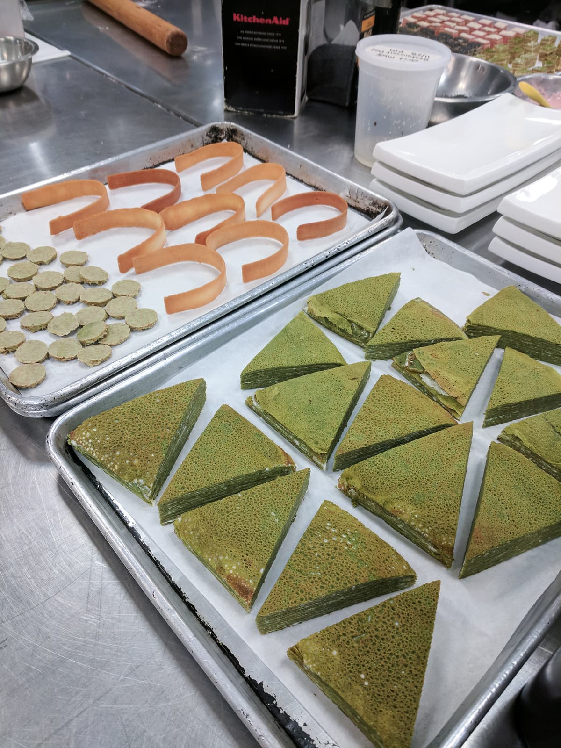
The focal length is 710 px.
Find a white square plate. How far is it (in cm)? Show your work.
Location: (433, 211)
Opposite edges: (370, 189), (490, 214)
Size in the image = √((490 - 370)² + (214 - 189)²) = 123 px
True size ≈ 12.6 cm
Distance from the camera = focal length × true size / size in the image = 710 × 12.6 / 123 = 72.7 cm
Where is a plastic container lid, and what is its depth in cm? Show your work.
Location: (402, 54)
Opposite edges: (356, 51), (450, 56)
Size in the image = √((450 - 356)² + (56 - 51)²) = 94 px
True size ≈ 10.1 cm
Distance from the camera = focal length × true size / size in the image = 710 × 10.1 / 94 = 76.3 cm
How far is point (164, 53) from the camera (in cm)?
112.2
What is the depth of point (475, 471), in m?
0.587
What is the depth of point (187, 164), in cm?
82.5
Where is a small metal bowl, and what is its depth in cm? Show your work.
Location: (468, 87)
Opposite edges: (432, 105), (504, 69)
Size in the image = √((504 - 432)² + (105 - 69)²) = 80 px
True size ≈ 10.5 cm
Distance from the camera = focal length × true size / size in the image = 710 × 10.5 / 80 = 93.2 cm
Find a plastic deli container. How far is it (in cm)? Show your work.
Location: (395, 88)
Opposite edges: (362, 162), (417, 37)
Size in the image = √((417 - 362)² + (162 - 37)²) = 137 px
True size ≈ 15.0 cm
Distance from the camera = focal length × true size / size in the image = 710 × 15.0 / 137 = 77.7 cm
